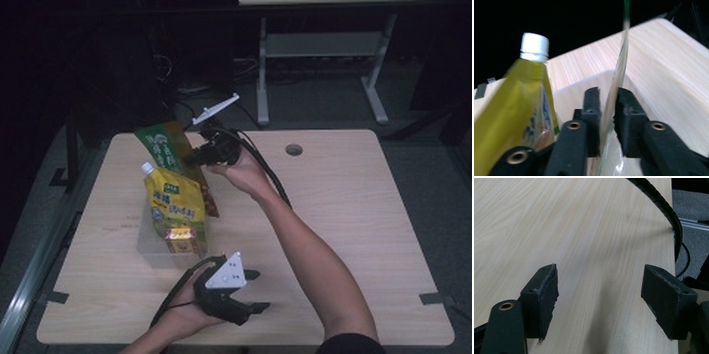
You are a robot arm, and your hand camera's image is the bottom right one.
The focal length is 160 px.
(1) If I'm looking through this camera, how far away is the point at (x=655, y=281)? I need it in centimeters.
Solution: 9.0
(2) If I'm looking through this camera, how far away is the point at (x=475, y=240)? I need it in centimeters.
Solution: 21.0
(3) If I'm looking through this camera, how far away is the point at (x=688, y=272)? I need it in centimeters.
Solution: 99.3
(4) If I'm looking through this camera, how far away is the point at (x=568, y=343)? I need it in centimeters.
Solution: 14.1
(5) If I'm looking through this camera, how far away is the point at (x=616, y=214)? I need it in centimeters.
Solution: 24.9
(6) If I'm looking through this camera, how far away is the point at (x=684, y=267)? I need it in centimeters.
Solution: 99.3
